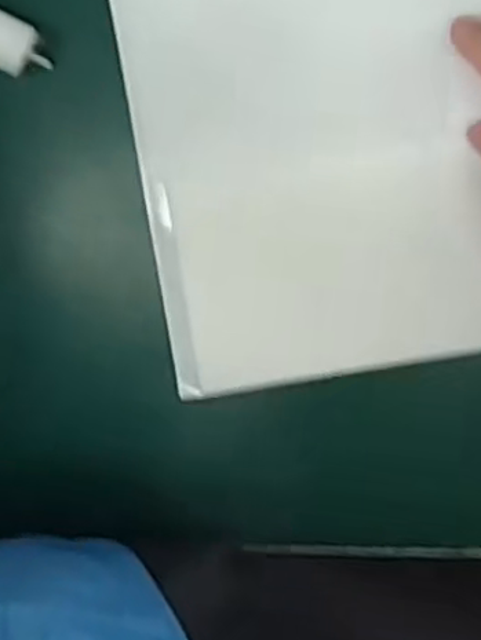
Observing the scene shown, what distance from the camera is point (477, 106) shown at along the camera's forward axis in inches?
12.38

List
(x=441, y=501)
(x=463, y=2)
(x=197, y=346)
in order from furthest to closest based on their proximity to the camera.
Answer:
(x=441, y=501)
(x=197, y=346)
(x=463, y=2)

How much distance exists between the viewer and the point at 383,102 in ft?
1.07

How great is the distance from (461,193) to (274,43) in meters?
0.10

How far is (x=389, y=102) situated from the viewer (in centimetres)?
32.6

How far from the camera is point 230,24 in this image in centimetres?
32.6

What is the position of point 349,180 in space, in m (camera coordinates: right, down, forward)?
(0.045, -0.057, 0.337)

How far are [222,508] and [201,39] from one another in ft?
0.67

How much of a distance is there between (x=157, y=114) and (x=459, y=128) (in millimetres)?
122

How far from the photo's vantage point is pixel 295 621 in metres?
0.31

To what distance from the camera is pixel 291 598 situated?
0.32 m

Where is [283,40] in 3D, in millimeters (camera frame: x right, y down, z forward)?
(17, -113, 327)

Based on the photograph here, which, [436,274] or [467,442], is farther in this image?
[467,442]

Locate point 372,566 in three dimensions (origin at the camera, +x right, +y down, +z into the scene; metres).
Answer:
(0.056, 0.102, 0.359)

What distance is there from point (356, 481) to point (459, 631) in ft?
0.26

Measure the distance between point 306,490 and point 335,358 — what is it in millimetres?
74

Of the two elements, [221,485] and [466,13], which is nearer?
[466,13]

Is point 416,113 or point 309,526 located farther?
point 309,526

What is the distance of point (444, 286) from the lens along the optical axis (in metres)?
0.34

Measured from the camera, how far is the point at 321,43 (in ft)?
1.07

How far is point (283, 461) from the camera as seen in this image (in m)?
0.39

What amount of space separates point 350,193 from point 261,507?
5.78 inches

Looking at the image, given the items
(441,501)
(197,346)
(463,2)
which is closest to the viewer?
(463,2)
